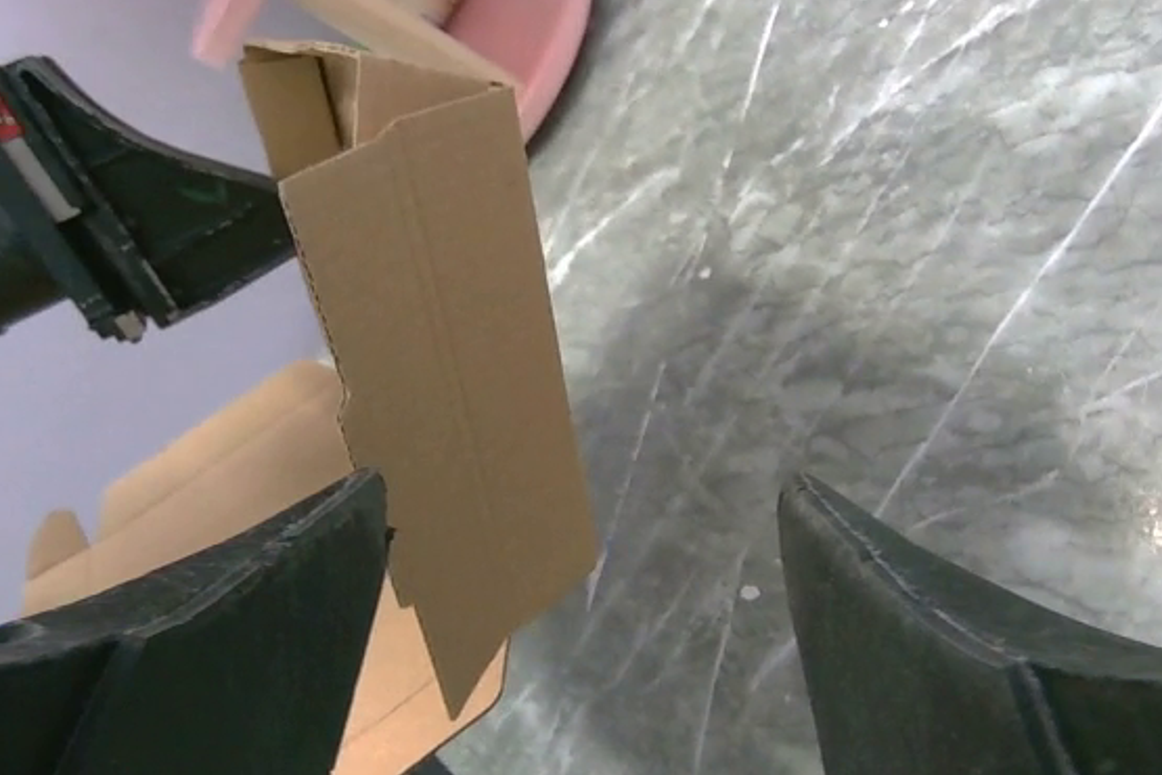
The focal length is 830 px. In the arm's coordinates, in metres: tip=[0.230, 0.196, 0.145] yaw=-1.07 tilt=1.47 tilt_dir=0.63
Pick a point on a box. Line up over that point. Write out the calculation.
Box: pixel (396, 162)
Where the gripper would land: (982, 618)
Gap right in the image: about -0.011 m
Gap up in the image: about 0.064 m
Image right, in the arm's axes = (cos(yaw), sin(yaw)) = (cos(-1.07), sin(-1.07)) = (0.480, -0.877)
Image up, in the arm's axes = (-sin(yaw), cos(yaw)) = (0.877, 0.480)
Move = gap right * image right + gap up * image up = -0.011 * (0.480, -0.877) + 0.064 * (0.877, 0.480) = (0.051, 0.040) m
New position = tip + move = (0.230, 0.196) + (0.051, 0.040) = (0.281, 0.236) m
Distance to move = sqrt(0.051^2 + 0.040^2) = 0.065 m
Lined up before the move (within 0.02 m)? 0.065 >= 0.02, so no
